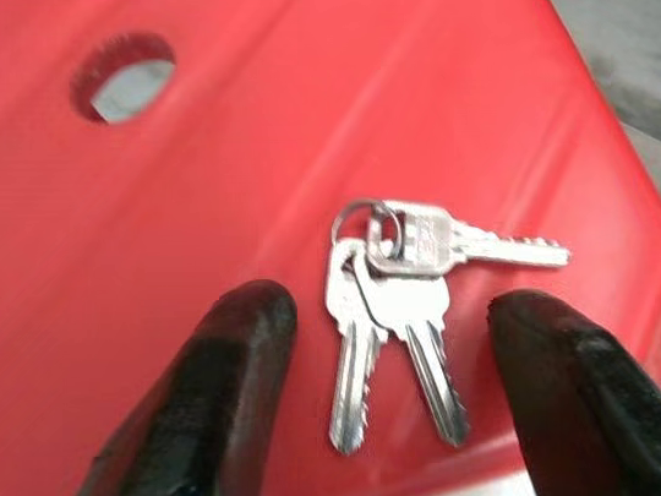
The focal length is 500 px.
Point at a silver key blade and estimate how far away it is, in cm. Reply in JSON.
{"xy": [451, 418], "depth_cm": 10.2}
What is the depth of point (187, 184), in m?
0.127
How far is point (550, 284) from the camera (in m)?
0.115
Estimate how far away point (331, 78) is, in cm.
13.6
